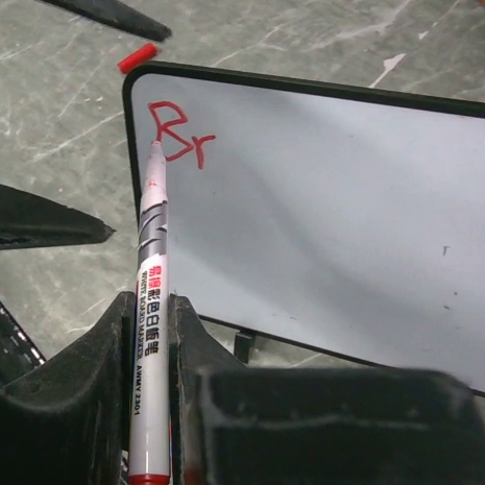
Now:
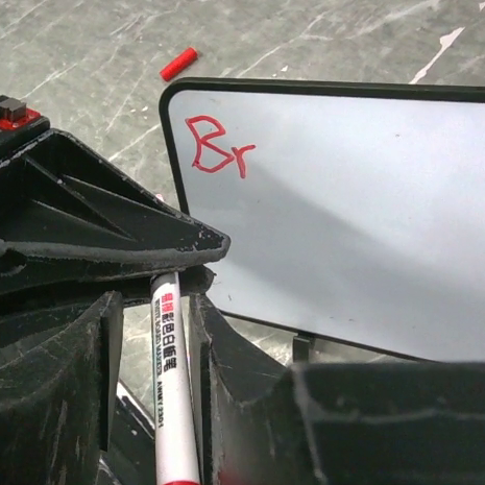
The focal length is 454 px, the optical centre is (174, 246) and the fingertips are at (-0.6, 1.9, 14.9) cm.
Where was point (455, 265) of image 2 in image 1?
[391, 266]
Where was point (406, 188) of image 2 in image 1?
[353, 188]
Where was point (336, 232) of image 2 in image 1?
[285, 228]
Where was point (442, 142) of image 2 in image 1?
[389, 146]
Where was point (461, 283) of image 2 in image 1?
[395, 284]
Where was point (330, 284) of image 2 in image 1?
[275, 280]
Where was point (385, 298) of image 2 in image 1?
[325, 297]
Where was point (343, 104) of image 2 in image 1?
[302, 101]
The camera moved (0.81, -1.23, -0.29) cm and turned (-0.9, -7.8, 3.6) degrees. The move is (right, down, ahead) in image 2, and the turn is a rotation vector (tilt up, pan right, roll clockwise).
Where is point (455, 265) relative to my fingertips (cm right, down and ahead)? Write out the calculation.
Match in image 1: (391, 266)
Lens distortion: small
Corrected for the turn = (391, 266) rotated by (0.9, 7.8, -3.6) degrees = (473, 243)
Parallax in y = 243 − 265 = -22 px
Pixels from centre = 243 − 246 = -3 px
Depth = (focal length × move down − pixels from centre × move ahead) / parallax = (454 × (-1.23) − (-3) × (-0.29)) / (-22) = (-558.42 − 0.87) / (-22) = -559.29 / (-22) = 25.4 cm
Right of the camera ≈ 15.9 cm
Down from the camera ≈ 1.1 cm
From the fingertips = (right, down, depth) − fingertips = (15.9, 1.1, 25.4) − (-0.6, 1.9, 14.9) = (16.5, -0.8, 10.5) cm
Between the fingers? no
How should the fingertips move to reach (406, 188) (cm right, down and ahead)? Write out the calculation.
Match in image 1: (353, 188)
Lens distortion: small
Corrected for the turn = (353, 188) rotated by (0.9, 7.8, -3.6) degrees = (425, 163)
Parallax in y = 163 − 188 = -25 px
Pixels from centre = 163 − 246 = -83 px
Depth = (focal length × move down − pixels from centre × move ahead) / parallax = (454 × (-1.23) − (-83) × (-0.29)) / (-25) = (-558.42 − 24.07) / (-25) = -582.49 / (-25) = 23.3 cm
Right of the camera = (x − centre x) × depth / focal length = (406 − 174) × 23.3 / 454 = 11.9 cm
Down from the camera = (y − centre y) × depth / focal length = (188 − 246) × 23.3 / 454 = -3.0 cm
From the fingertips = (right, down, depth) − fingertips = (11.9, -3.0, 23.3) − (-0.6, 1.9, 14.9) = (12.5, -4.9, 8.4) cm
Between the fingers? no
